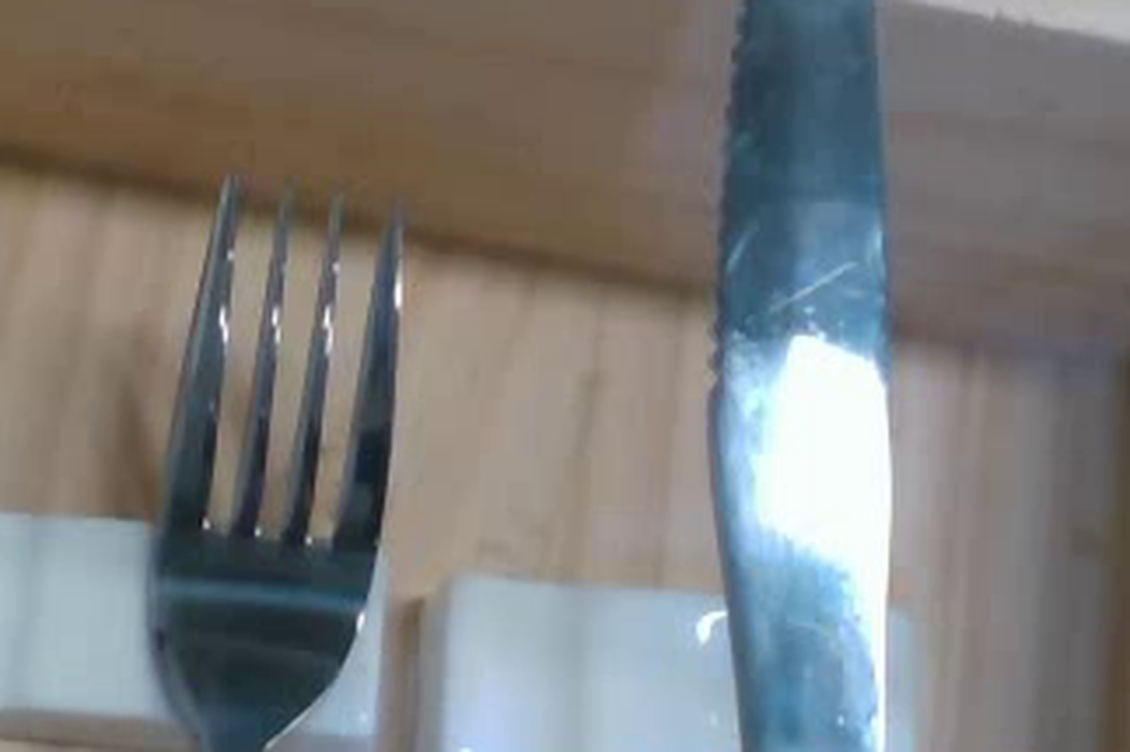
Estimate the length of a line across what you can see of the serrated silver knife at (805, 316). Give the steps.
Actual size ≈ 1.3 cm
Opposite edges: (720, 318), (888, 315)
Size in pixels = sqrt((888 - 720)^2 + (318 - 315)^2) = 168 px
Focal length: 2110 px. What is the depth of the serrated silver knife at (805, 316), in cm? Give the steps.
Depth = focal length * actual size / size in pixels = 2110 * 1.3 / 168 = 16.3 cm
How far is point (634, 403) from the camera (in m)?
0.359
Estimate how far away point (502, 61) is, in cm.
31.5
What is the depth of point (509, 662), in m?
0.324
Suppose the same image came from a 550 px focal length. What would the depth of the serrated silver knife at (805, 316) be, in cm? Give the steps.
Depth = focal length * actual size / size in pixels = 550 * 1.3 / 168 = 4.3 cm
